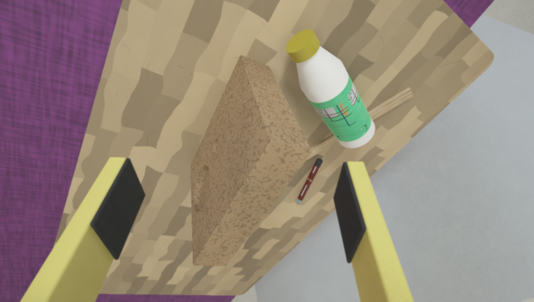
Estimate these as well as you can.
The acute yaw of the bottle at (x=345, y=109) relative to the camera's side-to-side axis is 55°.
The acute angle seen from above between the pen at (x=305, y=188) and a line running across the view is 75°.
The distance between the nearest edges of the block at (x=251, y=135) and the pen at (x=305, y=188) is 134 millimetres.
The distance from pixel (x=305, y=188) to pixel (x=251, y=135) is 251 millimetres.
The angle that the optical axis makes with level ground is 46°.
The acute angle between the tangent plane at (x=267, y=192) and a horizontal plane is 0°.
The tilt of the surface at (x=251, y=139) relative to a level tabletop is 90°.
